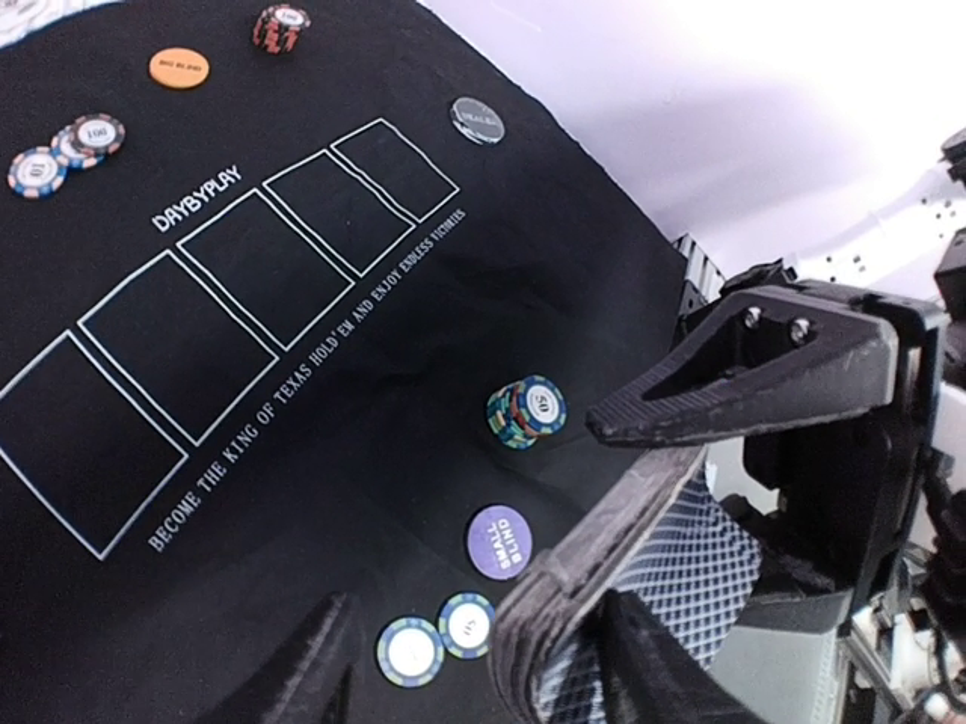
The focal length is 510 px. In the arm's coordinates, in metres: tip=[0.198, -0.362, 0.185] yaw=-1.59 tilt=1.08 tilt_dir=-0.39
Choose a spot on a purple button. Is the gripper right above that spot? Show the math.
Purple button: at (498, 539)
Where the gripper would land: (480, 615)
Error right in the image ≈ 0.130 m
Error up in the image ≈ 0.053 m
Image right, in the arm's axes = (cos(yaw), sin(yaw)) = (cos(-1.59), sin(-1.59)) = (-0.019, -1.000)
Image up, in the arm's axes = (-sin(yaw), cos(yaw)) = (1.000, -0.019)
Move = error right * image right + error up * image up = 0.130 * (-0.019, -1.000) + 0.053 * (1.000, -0.019) = (0.051, -0.131) m
Goal = tip + move = (0.198, -0.362) + (0.051, -0.131) = (0.249, -0.493) m
Length of the move = sqrt(0.051^2 + (-0.131)^2) = 0.141 m
Lined up (within 0.02 m)? 0.141 >= 0.02, so no
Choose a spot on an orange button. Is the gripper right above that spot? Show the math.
Orange button: at (178, 68)
Where the gripper would land: (480, 615)
Error right in the image ≈ -0.166 m
Error up in the image ≈ 0.342 m
Image right, in the arm's axes = (cos(yaw), sin(yaw)) = (cos(-1.59), sin(-1.59)) = (-0.019, -1.000)
Image up, in the arm's axes = (-sin(yaw), cos(yaw)) = (1.000, -0.019)
Move = error right * image right + error up * image up = -0.166 * (-0.019, -1.000) + 0.342 * (1.000, -0.019) = (0.345, 0.160) m
Goal = tip + move = (0.198, -0.362) + (0.345, 0.160) = (0.543, -0.202) m
Length of the move = sqrt(0.345^2 + 0.160^2) = 0.380 m
Lined up (within 0.02 m)? 0.380 >= 0.02, so no
